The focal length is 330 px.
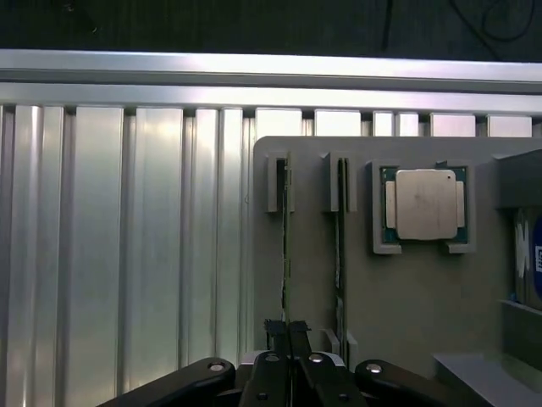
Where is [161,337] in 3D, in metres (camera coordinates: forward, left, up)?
(0.218, 0.072, -0.085)

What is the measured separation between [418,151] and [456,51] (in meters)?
1.150

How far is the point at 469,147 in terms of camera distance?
219 mm

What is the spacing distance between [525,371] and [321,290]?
0.470ft

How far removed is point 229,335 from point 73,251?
117 mm

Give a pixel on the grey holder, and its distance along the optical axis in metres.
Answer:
(398, 315), 0.213 metres

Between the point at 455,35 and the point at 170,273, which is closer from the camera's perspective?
the point at 170,273

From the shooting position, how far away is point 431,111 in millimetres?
228

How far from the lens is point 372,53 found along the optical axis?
109.5cm

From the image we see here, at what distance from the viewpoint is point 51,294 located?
21.6 centimetres

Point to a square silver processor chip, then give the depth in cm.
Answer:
[423, 204], 20.2 cm

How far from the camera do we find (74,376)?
0.215 m

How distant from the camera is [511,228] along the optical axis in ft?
0.710

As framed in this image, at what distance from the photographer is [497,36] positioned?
1.123 meters

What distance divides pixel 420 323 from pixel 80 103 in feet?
0.874

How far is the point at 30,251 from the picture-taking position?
217mm

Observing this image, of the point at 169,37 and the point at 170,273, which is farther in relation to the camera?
the point at 169,37

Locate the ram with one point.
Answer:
[285, 255]

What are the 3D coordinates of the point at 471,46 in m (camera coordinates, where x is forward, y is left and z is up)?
(1.116, -0.680, 0.546)
